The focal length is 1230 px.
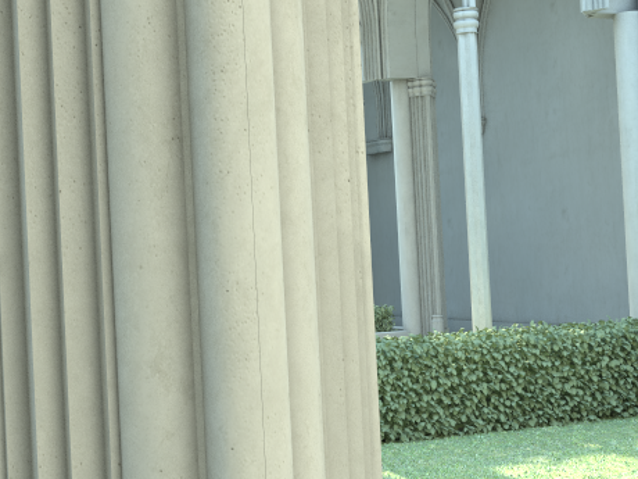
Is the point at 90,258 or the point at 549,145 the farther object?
the point at 549,145

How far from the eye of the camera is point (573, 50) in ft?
68.9

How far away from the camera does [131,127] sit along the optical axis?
70.5 inches

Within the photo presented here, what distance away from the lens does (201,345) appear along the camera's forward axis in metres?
1.79

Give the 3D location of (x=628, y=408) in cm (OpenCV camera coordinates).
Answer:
(282, 155, 1176)

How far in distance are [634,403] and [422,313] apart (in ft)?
18.7

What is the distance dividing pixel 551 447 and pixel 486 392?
99 cm

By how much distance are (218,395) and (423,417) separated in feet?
30.0

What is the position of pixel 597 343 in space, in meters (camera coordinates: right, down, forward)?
(2.50, 0.94, 11.59)

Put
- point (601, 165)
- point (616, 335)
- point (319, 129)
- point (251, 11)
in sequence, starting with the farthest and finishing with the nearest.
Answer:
point (601, 165) → point (616, 335) → point (319, 129) → point (251, 11)

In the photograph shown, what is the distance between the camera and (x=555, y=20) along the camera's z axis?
70.2 feet

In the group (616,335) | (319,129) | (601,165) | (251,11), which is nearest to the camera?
(251,11)

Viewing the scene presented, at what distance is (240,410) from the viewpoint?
5.72 feet

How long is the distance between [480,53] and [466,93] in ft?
36.7

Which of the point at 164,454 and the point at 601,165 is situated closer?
the point at 164,454

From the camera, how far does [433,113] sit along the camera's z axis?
17497mm

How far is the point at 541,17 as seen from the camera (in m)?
21.7

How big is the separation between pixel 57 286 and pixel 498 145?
21513mm

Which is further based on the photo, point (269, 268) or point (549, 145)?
point (549, 145)

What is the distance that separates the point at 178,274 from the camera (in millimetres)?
1795

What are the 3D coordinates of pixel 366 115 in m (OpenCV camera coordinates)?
(1.00, -2.66, 26.76)

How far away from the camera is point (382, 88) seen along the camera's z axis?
26336mm

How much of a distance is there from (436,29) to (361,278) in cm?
2301
